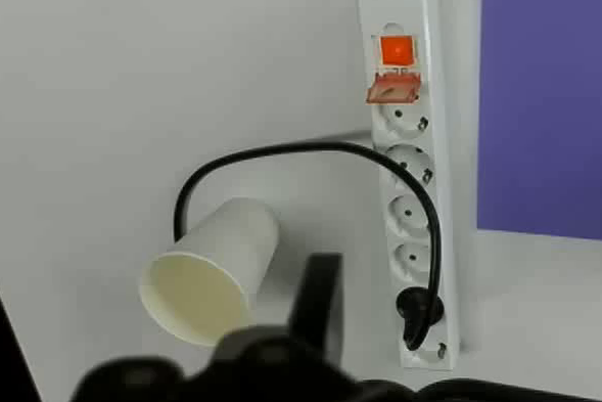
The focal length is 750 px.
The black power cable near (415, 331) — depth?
It's roughly 0.582 m from the lens.
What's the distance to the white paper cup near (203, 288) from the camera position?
Roughly 0.608 m.
